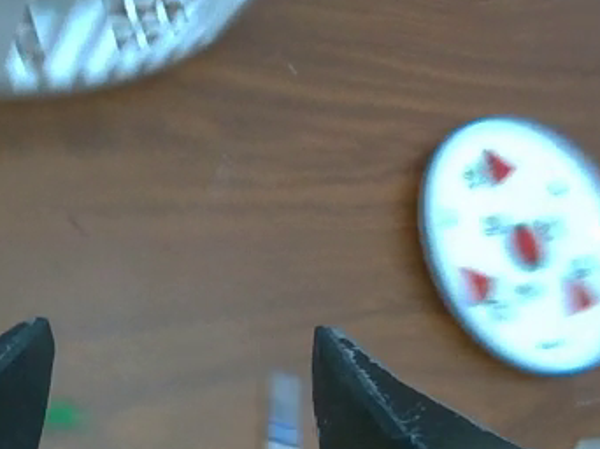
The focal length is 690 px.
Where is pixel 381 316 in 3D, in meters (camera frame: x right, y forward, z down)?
(0.057, 0.502, 0.066)

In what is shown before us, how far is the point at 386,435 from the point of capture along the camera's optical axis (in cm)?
9.0

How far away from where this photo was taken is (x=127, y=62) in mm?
421

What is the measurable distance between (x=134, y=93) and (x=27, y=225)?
0.396 ft

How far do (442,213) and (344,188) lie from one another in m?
0.088

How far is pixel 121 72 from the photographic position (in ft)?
1.408

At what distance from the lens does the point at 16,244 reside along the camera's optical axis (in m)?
0.378

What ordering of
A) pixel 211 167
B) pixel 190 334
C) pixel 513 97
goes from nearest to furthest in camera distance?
pixel 190 334
pixel 211 167
pixel 513 97

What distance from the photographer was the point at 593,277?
2.009ft

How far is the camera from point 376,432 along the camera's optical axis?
94 mm

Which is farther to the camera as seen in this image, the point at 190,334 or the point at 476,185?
the point at 476,185

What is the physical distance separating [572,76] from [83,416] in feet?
1.972

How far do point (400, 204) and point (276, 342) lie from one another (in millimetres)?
166

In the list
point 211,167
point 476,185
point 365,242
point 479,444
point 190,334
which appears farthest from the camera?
point 476,185

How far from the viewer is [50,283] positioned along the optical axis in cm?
38.1

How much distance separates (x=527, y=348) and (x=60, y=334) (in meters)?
0.363

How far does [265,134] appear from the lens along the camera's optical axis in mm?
500

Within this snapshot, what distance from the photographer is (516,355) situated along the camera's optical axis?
548 millimetres

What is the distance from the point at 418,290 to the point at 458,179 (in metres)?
0.107

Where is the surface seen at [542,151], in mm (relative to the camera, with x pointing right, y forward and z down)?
(213, 636, -64)

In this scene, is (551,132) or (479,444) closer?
(479,444)

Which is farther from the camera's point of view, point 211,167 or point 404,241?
point 404,241

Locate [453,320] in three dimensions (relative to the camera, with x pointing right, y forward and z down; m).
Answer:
(0.115, 0.538, 0.073)
